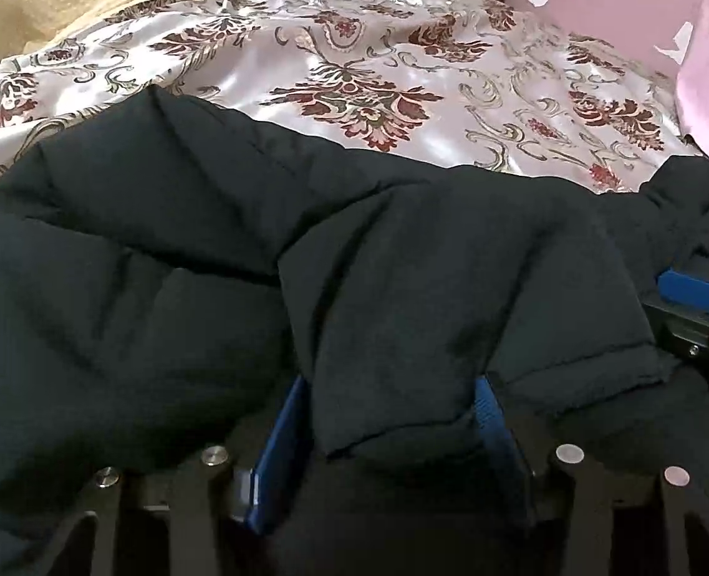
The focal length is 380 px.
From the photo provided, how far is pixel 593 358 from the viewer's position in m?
0.107

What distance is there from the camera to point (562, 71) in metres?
0.553

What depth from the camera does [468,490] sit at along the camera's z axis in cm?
8.6

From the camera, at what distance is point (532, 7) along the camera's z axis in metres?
1.054

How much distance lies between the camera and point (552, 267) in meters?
0.118

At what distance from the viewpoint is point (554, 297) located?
115 millimetres

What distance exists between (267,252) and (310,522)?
7.8cm

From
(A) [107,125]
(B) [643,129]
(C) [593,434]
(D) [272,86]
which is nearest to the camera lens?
(C) [593,434]

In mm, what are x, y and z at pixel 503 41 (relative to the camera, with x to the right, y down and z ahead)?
(264, -456, 561)

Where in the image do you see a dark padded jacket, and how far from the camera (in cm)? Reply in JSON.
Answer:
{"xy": [146, 287], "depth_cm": 10.6}

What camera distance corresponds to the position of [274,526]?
7.3 centimetres

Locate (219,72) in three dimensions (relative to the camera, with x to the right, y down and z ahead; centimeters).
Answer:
(-13.1, -19.9, 30.3)

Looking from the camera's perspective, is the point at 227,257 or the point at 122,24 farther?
the point at 122,24

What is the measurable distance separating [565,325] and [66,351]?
15.4 centimetres

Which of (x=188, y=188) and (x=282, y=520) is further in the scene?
(x=188, y=188)

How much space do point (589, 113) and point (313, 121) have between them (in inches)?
15.45

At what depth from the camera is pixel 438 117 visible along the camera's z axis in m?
0.295

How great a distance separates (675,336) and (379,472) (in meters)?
0.132
